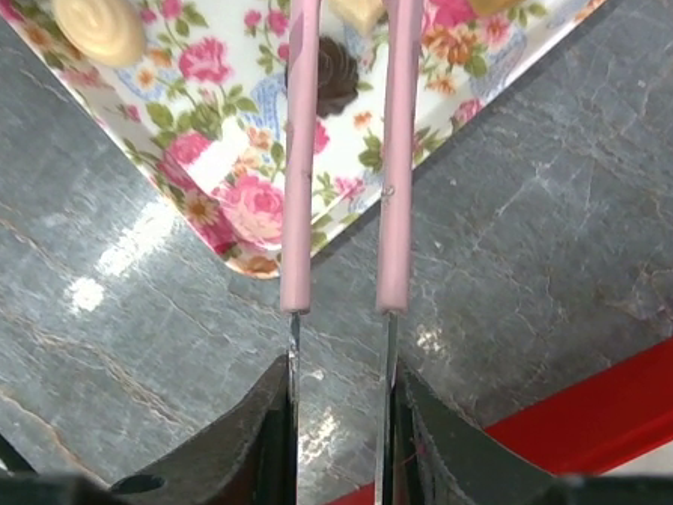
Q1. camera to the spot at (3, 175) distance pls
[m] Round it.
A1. 0.25 metres from the camera.

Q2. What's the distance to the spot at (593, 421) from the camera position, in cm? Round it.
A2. About 20 centimetres from the camera.

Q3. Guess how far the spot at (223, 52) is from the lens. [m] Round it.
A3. 0.24 metres, roughly.

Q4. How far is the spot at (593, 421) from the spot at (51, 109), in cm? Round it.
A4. It's about 24 centimetres.

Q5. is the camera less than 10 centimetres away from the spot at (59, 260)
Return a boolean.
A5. False

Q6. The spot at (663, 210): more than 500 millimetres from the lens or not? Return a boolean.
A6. False

